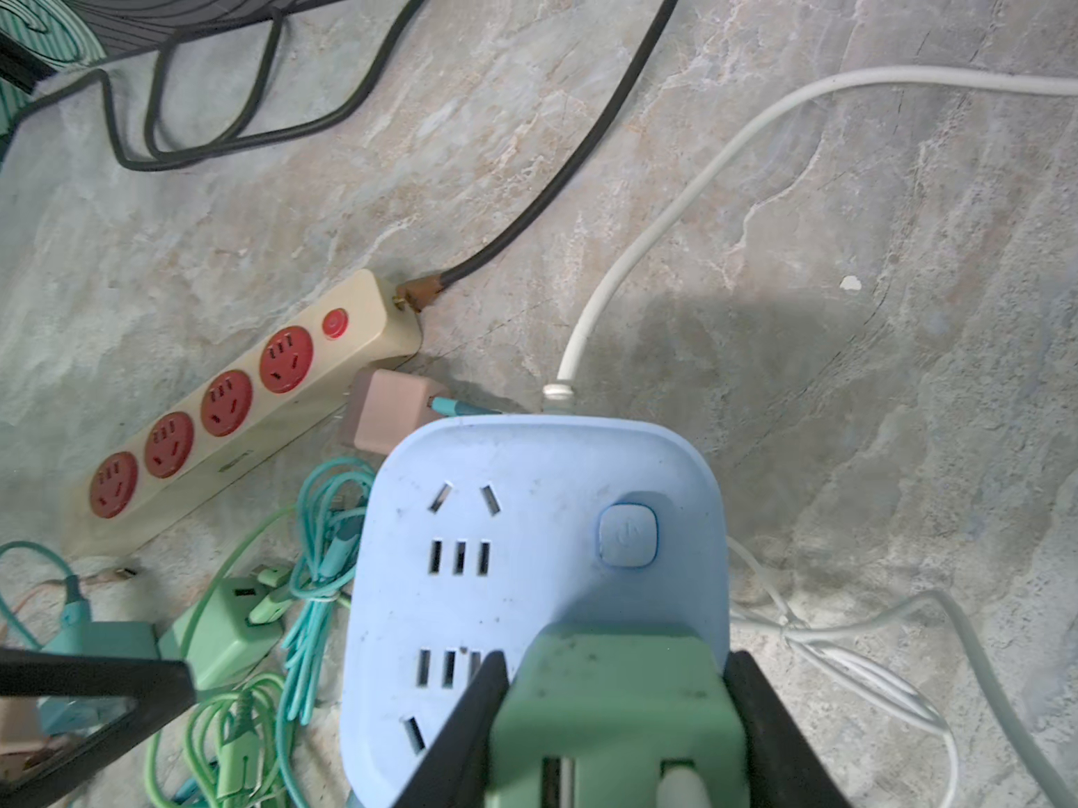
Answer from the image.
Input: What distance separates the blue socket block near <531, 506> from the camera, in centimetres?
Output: About 12.0 centimetres.
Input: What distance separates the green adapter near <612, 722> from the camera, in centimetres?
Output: About 7.5 centimetres.
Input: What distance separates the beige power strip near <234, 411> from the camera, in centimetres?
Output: About 26.3 centimetres.
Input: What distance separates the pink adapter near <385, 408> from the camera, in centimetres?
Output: About 24.2 centimetres.
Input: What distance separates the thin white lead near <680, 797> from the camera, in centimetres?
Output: About 6.5 centimetres.
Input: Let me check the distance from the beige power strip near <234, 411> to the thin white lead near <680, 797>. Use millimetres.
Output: About 300 millimetres.
